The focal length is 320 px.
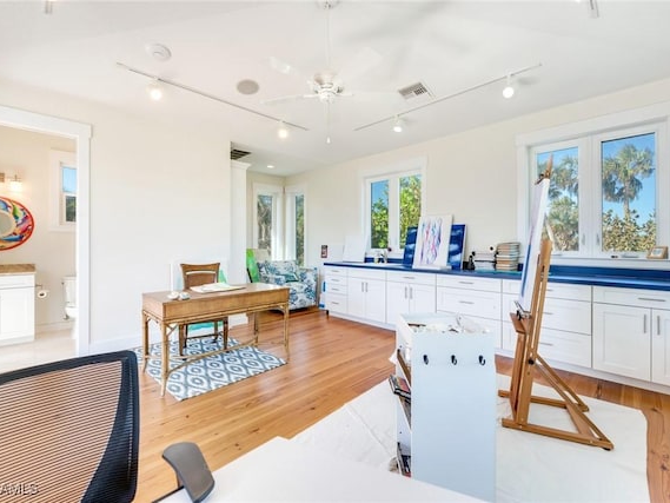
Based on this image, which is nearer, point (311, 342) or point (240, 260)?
point (311, 342)

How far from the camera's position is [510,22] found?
229 cm

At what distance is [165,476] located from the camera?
5.36ft

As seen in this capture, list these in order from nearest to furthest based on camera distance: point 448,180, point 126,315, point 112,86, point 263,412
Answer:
point 263,412, point 112,86, point 126,315, point 448,180

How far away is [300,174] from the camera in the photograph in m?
6.62

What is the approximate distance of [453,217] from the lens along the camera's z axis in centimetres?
433

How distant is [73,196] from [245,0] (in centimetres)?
396

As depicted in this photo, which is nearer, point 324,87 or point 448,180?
point 324,87

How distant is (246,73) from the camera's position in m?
2.93

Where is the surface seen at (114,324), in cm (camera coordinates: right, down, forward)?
(-246, 81, 351)

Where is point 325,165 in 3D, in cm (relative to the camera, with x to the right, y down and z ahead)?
(-18, -164, 603)

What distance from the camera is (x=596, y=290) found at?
2797mm

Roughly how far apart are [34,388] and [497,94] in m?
3.96

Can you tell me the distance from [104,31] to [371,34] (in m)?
2.00

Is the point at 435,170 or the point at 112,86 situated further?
the point at 435,170

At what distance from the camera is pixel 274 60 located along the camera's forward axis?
211 centimetres

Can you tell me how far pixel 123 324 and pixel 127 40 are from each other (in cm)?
282

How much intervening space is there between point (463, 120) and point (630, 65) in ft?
4.92

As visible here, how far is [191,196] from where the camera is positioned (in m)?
4.11

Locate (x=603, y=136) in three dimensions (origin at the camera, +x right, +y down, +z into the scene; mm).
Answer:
(2764, -1189, 3277)

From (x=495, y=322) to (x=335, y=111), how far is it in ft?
9.84

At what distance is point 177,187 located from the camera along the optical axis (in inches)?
157

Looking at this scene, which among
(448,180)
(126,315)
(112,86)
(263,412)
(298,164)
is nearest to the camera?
(263,412)
